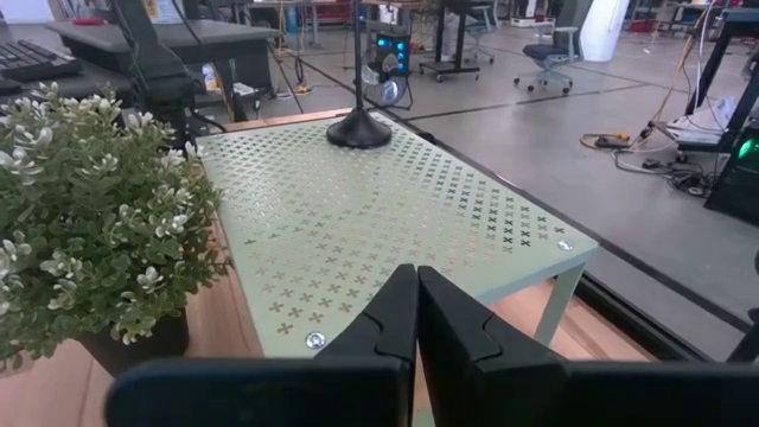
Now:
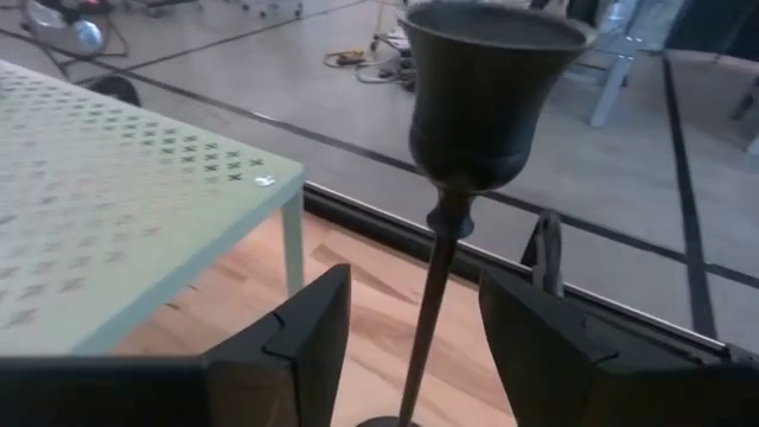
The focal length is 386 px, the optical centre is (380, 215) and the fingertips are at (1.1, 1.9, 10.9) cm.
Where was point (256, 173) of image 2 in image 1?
[559, 238]
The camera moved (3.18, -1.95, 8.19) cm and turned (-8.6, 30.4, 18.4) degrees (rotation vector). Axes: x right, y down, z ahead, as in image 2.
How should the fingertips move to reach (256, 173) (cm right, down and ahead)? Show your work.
Match in image 1: (559, 238)
Lens distortion: small
Without the rotation = (559, 238) rotated by (8.6, -30.4, -18.4) degrees = (335, 159)
Disparity in x = 335 - 256 = 79 px
Pixels from centre = 335 - 380 = -45 px
Depth = (focal length × move right - pixels from centre × move ahead) / disparity = (386 × 3.18 - (-45) × 8.19) / 79 = (1227.48 - (-368.55)) / 79 = 1596.03 / 79 = 20.2 cm
Right of the camera = (x - centre x) × depth / focal length = (256 - 380) × 20.2 / 386 = -6.5 cm
Down from the camera = (y - centre y) × depth / focal length = (173 - 215) × 20.2 / 386 = -2.2 cm
Offset = (right, down, depth) - fingertips = (-6.5, -2.2, 20.2) - (1.1, 1.9, 10.9) = (-7.6, -4.1, 9.3) cm
Between the fingers? no
